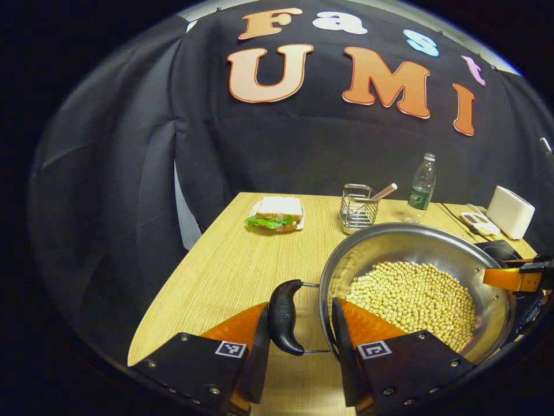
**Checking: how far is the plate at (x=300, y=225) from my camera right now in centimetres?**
42.7 centimeters

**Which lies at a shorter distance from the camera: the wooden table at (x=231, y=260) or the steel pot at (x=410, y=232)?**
the steel pot

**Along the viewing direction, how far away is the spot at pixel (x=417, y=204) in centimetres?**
39.3 centimeters

